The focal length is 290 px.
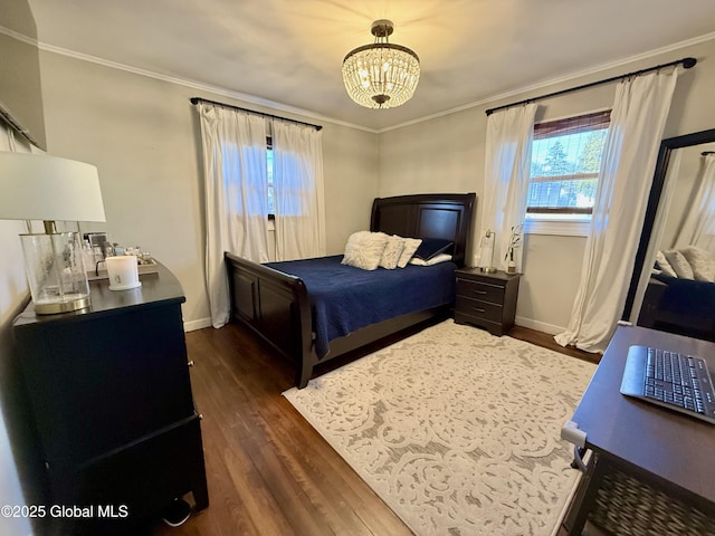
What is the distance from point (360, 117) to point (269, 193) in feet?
5.57

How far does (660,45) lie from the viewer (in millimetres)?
2238

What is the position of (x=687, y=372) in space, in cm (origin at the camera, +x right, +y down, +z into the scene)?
(122, 39, 105)

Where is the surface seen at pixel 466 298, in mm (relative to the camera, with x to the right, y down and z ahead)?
(1232, 348, 3230)

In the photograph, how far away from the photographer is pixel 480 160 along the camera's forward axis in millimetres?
3432

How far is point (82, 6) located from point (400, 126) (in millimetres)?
3445

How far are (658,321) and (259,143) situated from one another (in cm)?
411

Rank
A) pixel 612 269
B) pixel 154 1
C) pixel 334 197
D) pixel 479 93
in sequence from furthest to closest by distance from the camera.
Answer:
pixel 334 197, pixel 479 93, pixel 612 269, pixel 154 1

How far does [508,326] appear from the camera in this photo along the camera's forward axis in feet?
10.3

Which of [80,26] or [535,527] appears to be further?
[80,26]

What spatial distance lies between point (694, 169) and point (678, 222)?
40 centimetres

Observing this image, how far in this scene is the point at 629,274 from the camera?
2482 millimetres

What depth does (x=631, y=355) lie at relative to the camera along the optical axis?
3.98 feet

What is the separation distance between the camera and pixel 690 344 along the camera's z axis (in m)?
1.30

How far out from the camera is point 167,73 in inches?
107

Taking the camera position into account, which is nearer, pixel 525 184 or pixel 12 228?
pixel 12 228

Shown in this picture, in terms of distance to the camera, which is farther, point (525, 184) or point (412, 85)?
point (525, 184)

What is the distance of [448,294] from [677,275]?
6.05ft

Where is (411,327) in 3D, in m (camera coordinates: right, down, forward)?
(0.62, 0.69, 3.29)

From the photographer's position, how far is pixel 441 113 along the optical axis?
146 inches

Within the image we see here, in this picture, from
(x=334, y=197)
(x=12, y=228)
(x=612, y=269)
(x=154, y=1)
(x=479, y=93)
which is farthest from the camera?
(x=334, y=197)

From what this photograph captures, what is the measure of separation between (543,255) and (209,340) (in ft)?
11.9

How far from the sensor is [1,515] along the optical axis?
810 millimetres
